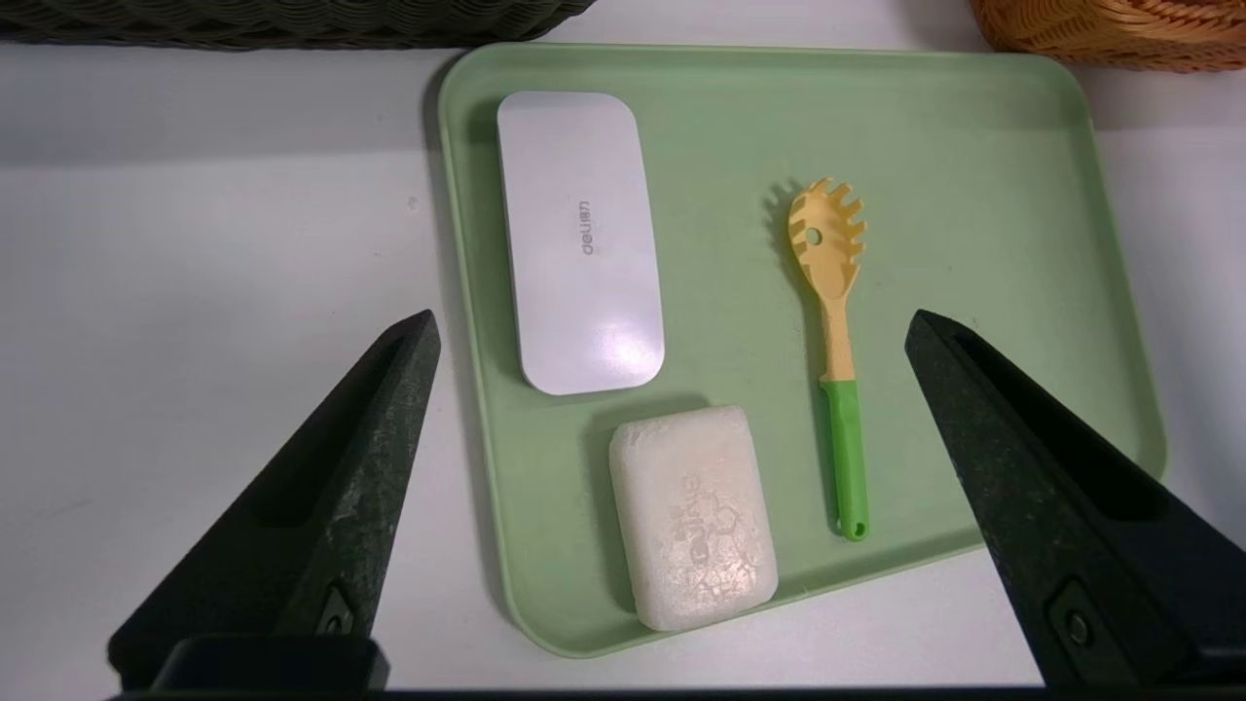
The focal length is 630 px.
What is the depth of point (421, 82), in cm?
28.6
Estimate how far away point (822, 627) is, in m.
0.298
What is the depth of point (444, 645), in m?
0.254
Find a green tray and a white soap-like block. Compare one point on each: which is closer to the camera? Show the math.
Green tray: pixel (954, 134), depth ≈ 36.3 cm
White soap-like block: pixel (698, 543), depth ≈ 25.7 cm
Comparison: 25.7 < 36.3
Closer to the camera: white soap-like block
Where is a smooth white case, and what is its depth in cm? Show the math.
Pixel: (568, 137)
Edge pixels: (567, 92), (596, 391)
Size in pixels = √((596 - 567)² + (391 - 92)²) = 300 px
True size ≈ 12.9 cm
Depth = focal length · true size / size in pixels = 630 · 12.9 / 300 = 27.1 cm
